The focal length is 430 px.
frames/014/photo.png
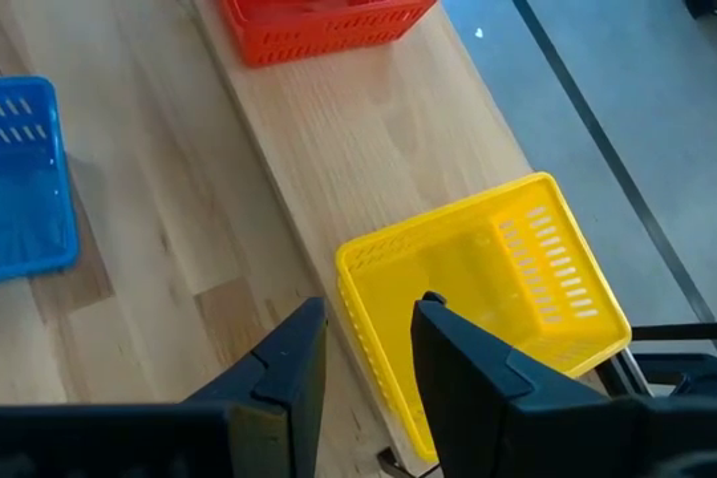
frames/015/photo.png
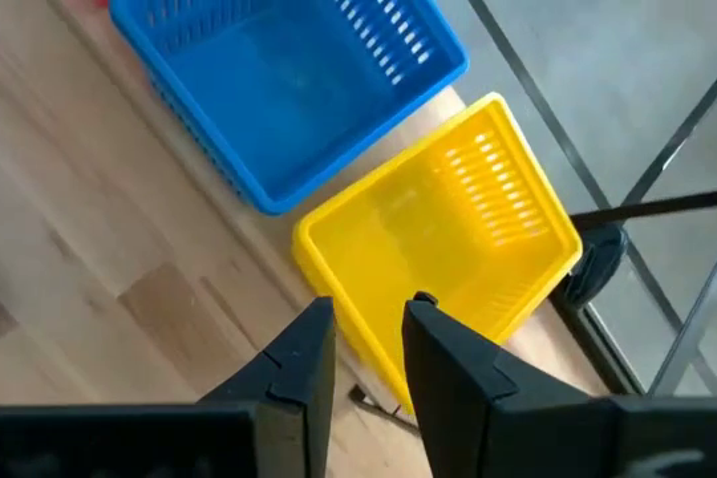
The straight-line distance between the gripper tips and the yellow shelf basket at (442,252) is 210 mm.
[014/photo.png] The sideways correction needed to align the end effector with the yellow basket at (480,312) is 94 mm right.
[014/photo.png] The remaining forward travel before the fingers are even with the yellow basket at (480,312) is 167 mm.
